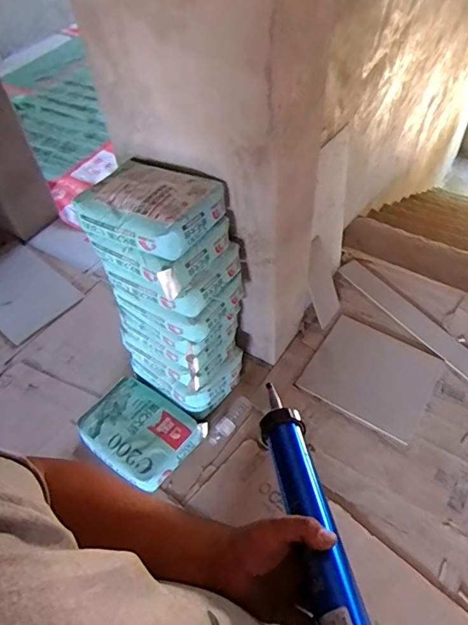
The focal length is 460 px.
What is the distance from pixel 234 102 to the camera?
47.34 inches

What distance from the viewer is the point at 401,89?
2.509 m

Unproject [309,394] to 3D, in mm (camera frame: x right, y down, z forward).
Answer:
(312, 341, 1895)

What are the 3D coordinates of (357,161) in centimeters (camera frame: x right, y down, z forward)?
(61.9, -75.3, 229.4)

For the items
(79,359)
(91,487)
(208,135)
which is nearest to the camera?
(91,487)

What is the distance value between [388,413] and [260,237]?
90.3 centimetres

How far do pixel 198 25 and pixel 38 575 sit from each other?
123.3 centimetres

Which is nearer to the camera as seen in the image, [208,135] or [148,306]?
[208,135]

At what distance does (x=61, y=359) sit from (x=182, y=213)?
115.9cm

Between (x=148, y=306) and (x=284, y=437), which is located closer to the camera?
(x=284, y=437)

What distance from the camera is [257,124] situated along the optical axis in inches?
47.22

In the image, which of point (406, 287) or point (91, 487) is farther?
point (406, 287)

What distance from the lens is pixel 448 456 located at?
66.65 inches

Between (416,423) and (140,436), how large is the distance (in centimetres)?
106.7

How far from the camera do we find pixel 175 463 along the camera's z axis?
1.684m

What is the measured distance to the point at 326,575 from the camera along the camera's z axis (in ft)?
1.526

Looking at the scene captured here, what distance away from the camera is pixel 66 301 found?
230.4 cm

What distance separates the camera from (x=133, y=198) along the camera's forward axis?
1.327 meters

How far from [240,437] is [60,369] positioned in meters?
0.898

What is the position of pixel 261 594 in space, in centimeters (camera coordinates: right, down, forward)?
(3.0, 30.4, 49.3)

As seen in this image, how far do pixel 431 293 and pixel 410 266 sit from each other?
1.137ft

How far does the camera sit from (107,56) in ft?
4.318

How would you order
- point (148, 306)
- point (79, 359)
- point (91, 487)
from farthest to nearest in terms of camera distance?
point (79, 359) → point (148, 306) → point (91, 487)
